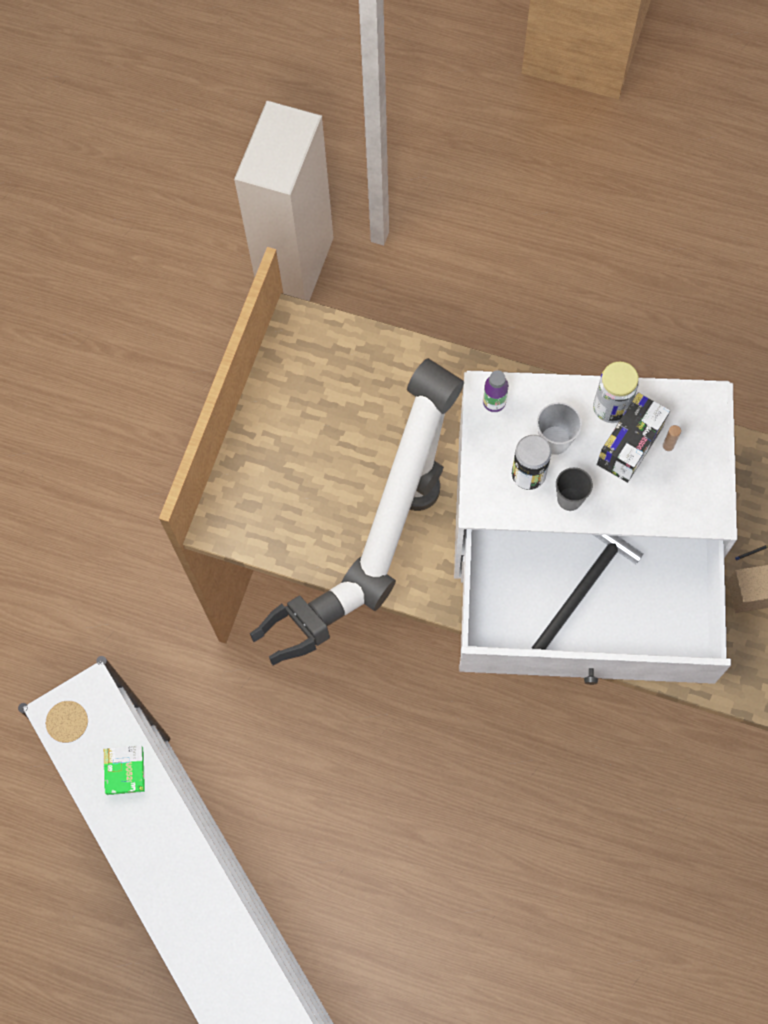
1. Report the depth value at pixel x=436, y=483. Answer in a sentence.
In this image, the depth of pixel x=436, y=483 is roughly 3.11 meters.
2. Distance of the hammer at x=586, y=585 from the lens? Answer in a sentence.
The hammer at x=586, y=585 is at a depth of 2.86 meters.
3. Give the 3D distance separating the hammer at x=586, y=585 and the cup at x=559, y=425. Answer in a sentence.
The hammer at x=586, y=585 and the cup at x=559, y=425 sit about 0.31 meters from each other.
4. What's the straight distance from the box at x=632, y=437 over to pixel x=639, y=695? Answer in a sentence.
From the box at x=632, y=437 to pixel x=639, y=695 it is 1.26 meters.
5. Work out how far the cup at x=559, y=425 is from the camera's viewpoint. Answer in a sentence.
The distance between the camera and the cup at x=559, y=425 comes out to 2.82 meters.
